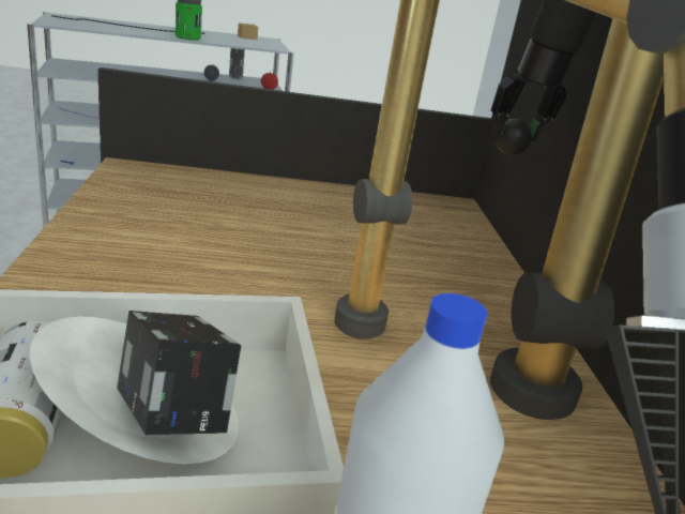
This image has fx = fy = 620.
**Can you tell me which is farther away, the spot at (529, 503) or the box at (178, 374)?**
spot at (529, 503)

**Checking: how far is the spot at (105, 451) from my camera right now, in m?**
0.605

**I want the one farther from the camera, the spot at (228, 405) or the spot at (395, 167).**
spot at (395, 167)

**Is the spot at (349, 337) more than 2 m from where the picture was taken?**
no

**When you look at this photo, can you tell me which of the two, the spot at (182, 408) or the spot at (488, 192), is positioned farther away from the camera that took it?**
spot at (488, 192)

